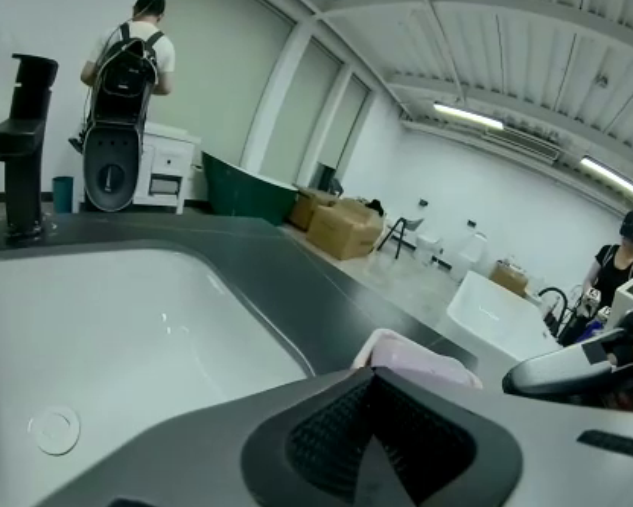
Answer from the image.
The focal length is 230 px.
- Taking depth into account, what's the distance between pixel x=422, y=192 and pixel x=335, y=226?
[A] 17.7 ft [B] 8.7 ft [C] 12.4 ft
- B
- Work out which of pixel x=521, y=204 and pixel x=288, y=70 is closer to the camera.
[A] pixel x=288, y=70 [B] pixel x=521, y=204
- A
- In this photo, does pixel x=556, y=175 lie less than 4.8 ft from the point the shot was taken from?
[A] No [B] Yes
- A
